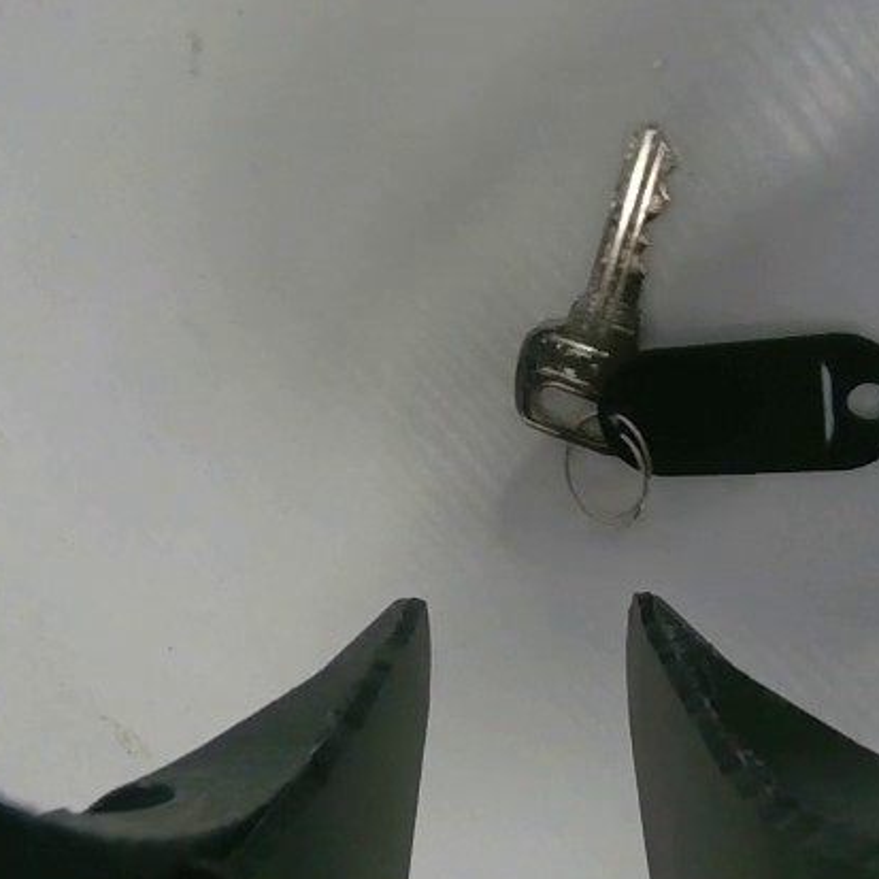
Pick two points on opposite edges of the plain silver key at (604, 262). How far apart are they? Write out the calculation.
Real span ≈ 5.2 cm
Opposite edges: (554, 436), (644, 127)
Span in pixels = √((644 - 554)² + (436 - 127)²) = 322 px
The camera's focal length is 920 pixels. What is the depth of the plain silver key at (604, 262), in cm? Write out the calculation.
Distance = focal length · real span / span in pixels = 920 · 5.2 / 322 = 14.9 cm
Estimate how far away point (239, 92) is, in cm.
15.8
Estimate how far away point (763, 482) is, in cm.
15.2
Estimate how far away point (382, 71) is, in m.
0.15
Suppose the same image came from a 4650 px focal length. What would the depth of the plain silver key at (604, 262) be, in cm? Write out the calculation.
Distance = focal length · real span / span in pixels = 4650 · 5.2 / 322 = 75.1 cm
